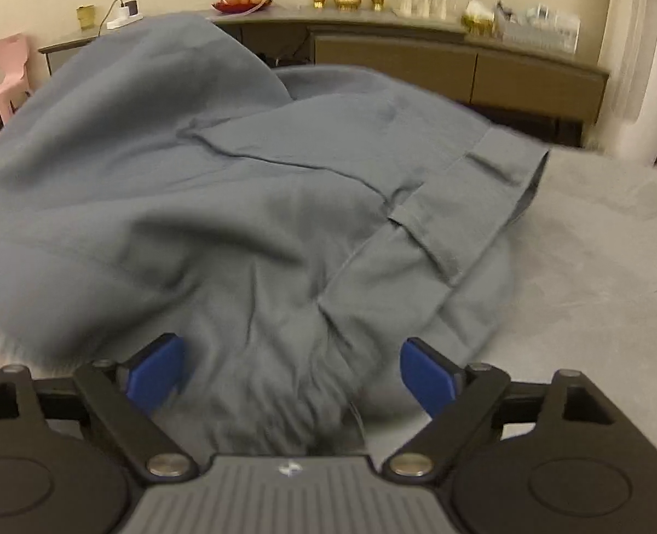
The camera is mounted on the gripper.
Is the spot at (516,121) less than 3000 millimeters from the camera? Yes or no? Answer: Yes.
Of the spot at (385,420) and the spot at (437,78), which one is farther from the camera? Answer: The spot at (437,78).
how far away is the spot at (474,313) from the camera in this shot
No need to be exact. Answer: Approx. 222 millimeters.
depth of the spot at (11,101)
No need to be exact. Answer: Approx. 1588 millimeters.
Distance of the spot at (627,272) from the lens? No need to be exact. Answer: Approx. 282 millimeters.
